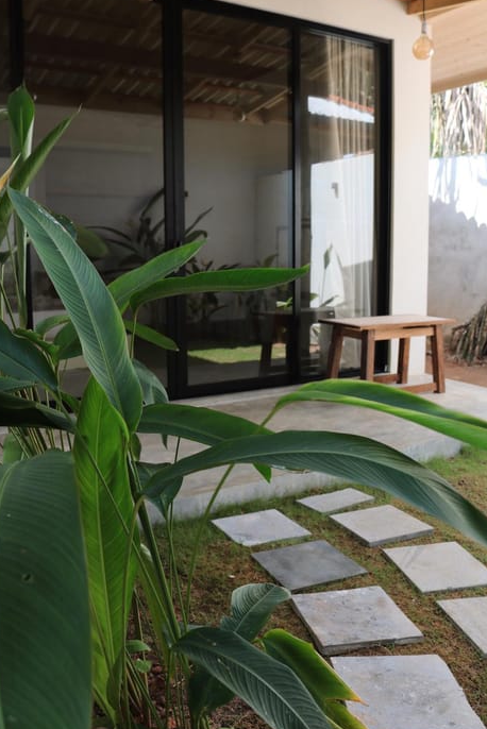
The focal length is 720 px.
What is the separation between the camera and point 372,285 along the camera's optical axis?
5.52 m

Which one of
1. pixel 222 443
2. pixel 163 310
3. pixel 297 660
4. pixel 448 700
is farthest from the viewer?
pixel 163 310

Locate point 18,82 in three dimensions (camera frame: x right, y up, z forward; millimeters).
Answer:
(-1225, 1538, 3885)

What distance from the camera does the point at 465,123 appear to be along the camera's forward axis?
1309cm

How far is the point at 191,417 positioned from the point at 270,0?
4.42 meters

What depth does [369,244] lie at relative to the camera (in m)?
5.45

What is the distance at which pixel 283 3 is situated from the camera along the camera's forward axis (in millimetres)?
4737

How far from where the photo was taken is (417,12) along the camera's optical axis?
5293mm

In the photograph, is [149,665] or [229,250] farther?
[229,250]

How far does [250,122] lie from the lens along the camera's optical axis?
4720 millimetres

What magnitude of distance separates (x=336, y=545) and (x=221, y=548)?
1.38 ft

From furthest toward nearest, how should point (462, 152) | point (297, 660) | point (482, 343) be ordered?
point (462, 152) → point (482, 343) → point (297, 660)

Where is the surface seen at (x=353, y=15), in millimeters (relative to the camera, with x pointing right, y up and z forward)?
(782, 2482, 5070)

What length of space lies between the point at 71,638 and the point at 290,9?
5023 mm

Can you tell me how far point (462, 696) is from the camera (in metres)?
1.66

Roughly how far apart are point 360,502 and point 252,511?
48 centimetres

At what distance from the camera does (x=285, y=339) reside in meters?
5.13

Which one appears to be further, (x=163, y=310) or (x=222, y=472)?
(x=163, y=310)

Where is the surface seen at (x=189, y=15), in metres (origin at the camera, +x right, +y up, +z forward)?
(-0.33, 2.17, 4.43)

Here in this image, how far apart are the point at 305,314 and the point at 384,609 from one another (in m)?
3.30

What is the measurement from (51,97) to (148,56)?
0.68 metres

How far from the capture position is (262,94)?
15.6 ft

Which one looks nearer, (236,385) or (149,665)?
(149,665)
